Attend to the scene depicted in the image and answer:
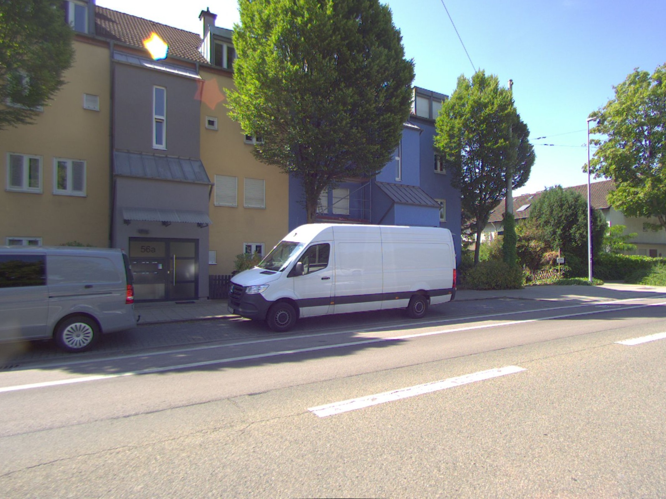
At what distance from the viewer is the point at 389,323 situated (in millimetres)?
10333

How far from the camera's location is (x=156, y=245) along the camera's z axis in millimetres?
13802

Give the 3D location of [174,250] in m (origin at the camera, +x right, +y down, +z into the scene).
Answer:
(-5.40, 0.03, 14.12)

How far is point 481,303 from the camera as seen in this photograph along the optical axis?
1464cm

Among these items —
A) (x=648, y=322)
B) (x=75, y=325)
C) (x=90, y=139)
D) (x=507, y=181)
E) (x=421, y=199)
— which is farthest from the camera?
(x=507, y=181)

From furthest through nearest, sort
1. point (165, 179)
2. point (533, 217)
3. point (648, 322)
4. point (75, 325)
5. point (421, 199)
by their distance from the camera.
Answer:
point (533, 217)
point (421, 199)
point (165, 179)
point (648, 322)
point (75, 325)

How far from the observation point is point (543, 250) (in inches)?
1136

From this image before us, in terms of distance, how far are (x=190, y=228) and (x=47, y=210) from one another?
4.92 metres

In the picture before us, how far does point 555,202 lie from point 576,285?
8.06 metres

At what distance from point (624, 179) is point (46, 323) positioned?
34.9m

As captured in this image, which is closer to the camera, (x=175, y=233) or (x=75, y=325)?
(x=75, y=325)

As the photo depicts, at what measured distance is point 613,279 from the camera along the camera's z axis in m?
27.0

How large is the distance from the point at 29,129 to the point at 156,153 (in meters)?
3.99

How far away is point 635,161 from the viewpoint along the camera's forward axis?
29.8 meters

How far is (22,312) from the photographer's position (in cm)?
743

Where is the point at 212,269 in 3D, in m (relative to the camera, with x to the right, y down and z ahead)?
(-5.00, 0.79, 17.16)

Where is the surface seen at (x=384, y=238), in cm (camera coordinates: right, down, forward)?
(146, -30, 1147)

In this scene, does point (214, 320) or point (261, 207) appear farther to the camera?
point (261, 207)

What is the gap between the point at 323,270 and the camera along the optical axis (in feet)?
34.2

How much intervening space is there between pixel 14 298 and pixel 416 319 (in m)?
8.78

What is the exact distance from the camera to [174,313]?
10922mm

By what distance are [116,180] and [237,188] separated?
5.25 meters

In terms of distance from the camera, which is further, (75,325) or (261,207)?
(261,207)
